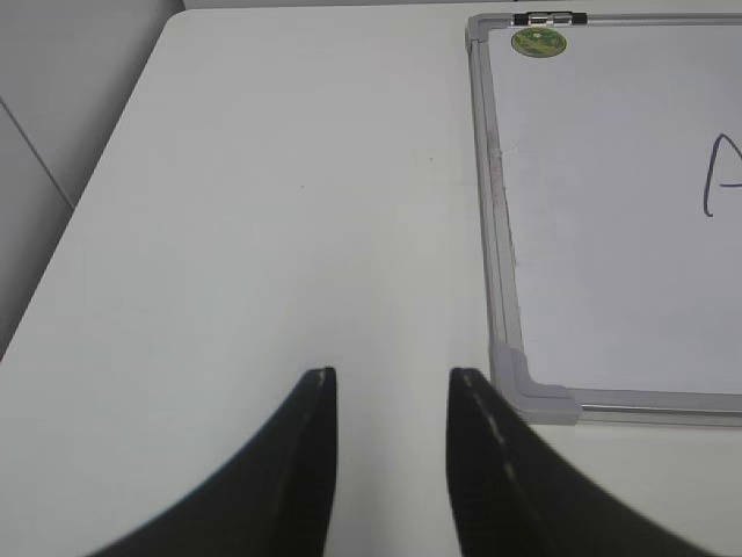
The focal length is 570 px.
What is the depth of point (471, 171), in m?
0.499
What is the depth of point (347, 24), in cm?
65.9
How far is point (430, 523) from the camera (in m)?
0.321
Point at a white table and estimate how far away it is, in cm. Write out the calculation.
Location: (291, 209)
Edge pixels: (43, 280), (482, 280)
Span in pixels = 482 - 43 = 439 px
True span ≈ 33.4 cm
Depth = focal length · true span / span in pixels = 570 · 33.4 / 439 = 43.4 cm
